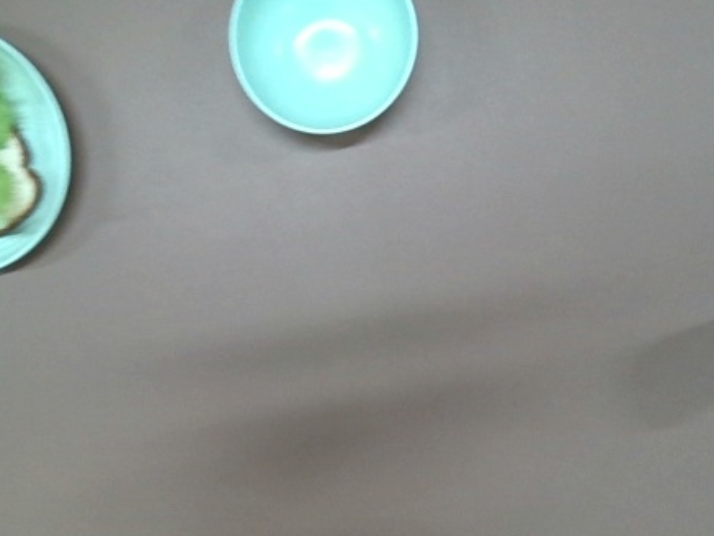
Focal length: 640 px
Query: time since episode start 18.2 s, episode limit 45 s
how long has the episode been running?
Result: 18.2 s
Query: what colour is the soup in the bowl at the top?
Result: There's no soup in it, the bowl is empty.
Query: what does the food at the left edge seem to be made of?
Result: Bread with something green on it
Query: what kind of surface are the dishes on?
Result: They're on a plain, smooth grey surface.
Query: The green bowl at column 322, row 38: less than 300 millimetres from camera?
Result: No.
Query: How far back from the lens is the surface at column 236, row 249 (mm)? Roughly is fine. Just the number.
Result: 533
